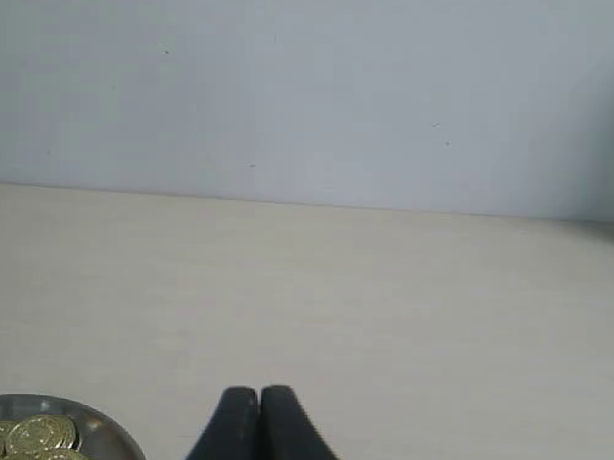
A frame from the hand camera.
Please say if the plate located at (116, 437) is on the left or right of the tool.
left
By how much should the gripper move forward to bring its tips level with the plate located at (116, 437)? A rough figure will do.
~222 millimeters
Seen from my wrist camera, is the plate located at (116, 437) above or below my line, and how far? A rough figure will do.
down 164 millimeters
